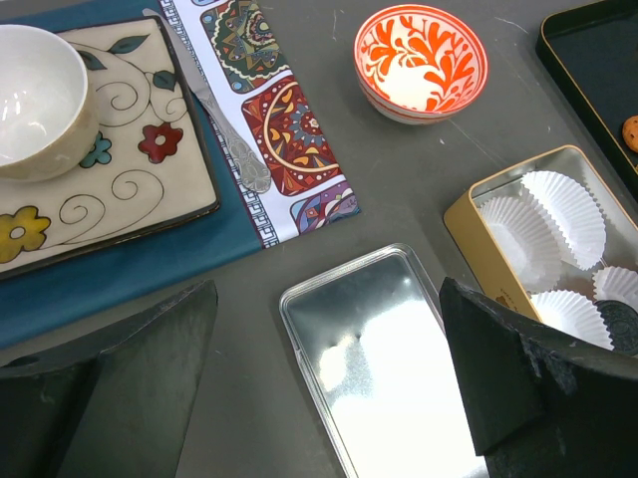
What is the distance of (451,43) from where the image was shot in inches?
13.74

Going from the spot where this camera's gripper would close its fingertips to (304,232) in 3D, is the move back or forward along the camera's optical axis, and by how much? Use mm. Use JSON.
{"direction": "forward", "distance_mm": 170}

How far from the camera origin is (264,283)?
1.019ft

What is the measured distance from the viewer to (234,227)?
31.7 centimetres

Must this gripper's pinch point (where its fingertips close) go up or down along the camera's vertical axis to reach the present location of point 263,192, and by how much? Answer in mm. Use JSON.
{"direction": "up", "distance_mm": 59}

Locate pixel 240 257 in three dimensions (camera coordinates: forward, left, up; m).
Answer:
(0.312, 0.067, -0.014)

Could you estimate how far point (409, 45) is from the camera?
0.363 meters

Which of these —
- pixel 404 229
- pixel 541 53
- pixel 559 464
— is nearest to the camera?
pixel 559 464

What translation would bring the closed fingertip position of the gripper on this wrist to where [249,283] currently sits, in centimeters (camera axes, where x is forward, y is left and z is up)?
(16.0, 6.0, -1.6)

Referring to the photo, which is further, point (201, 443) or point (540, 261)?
point (540, 261)

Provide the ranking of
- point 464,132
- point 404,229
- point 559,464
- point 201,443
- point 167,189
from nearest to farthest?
point 559,464, point 201,443, point 167,189, point 404,229, point 464,132

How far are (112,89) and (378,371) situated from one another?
33.1 cm

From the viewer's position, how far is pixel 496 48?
1.343 feet

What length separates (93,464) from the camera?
7.6cm

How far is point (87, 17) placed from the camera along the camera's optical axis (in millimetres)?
378

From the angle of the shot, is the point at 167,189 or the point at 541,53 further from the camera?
the point at 541,53

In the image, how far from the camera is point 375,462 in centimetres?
27.6

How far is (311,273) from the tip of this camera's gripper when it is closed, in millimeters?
168

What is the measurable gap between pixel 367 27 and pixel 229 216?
0.660ft

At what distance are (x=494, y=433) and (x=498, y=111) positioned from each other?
0.358 m

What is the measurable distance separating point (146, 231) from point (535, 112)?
0.381m

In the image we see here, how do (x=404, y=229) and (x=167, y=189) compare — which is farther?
(x=404, y=229)

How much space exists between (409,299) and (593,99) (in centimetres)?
29.3

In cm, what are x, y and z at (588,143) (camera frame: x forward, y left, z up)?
(37.9, -26.1, 9.4)

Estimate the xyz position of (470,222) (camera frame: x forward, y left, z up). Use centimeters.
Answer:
(30.1, -11.3, 1.3)

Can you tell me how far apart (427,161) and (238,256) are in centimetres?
19.0

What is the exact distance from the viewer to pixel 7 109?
1.002 feet
